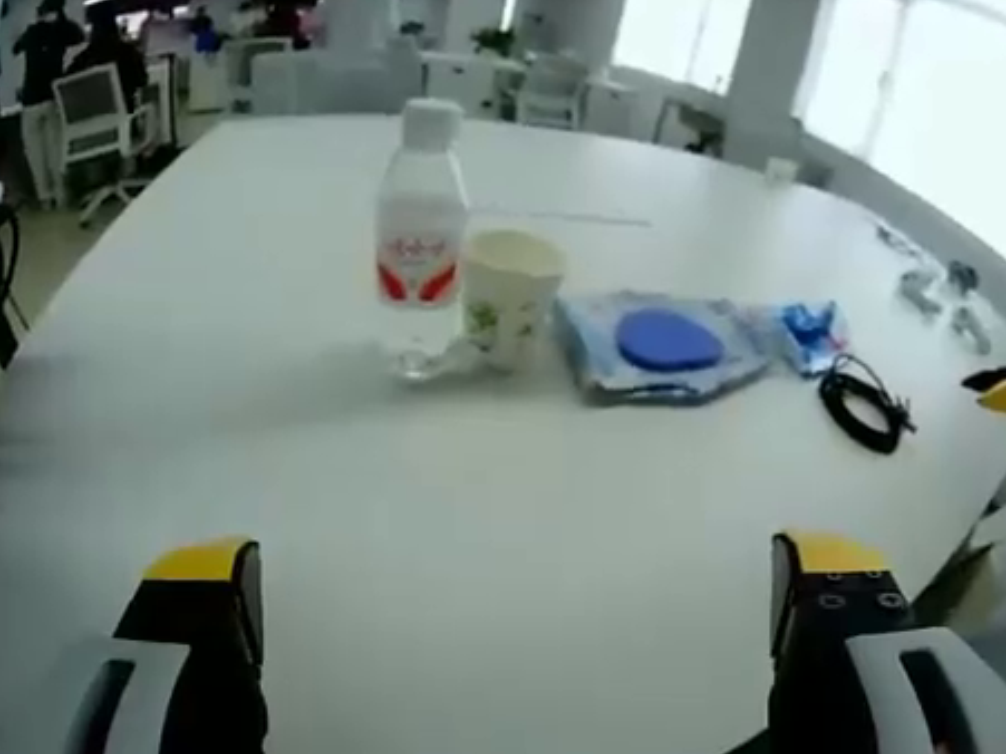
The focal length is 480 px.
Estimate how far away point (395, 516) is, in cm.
23.3
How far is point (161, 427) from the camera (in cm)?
24.1
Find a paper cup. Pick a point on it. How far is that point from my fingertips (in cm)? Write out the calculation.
Where the fingertips would meet: pixel (490, 526), depth ≈ 12.4 cm
Paper cup: pixel (503, 293), depth ≈ 29.6 cm
Forward = object depth − fingertip depth = 29.6 − 12.4 = 17.2 cm
Right of the fingertips ≈ 0.5 cm
Down from the fingertips ≈ -8.2 cm
Straight-line distance = √(forward² + right² + down²) = √(17.2² + 0.5² + (-8.2)²) = 19.1 cm
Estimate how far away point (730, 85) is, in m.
2.661
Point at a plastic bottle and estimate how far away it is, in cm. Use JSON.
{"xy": [422, 210], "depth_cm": 24.8}
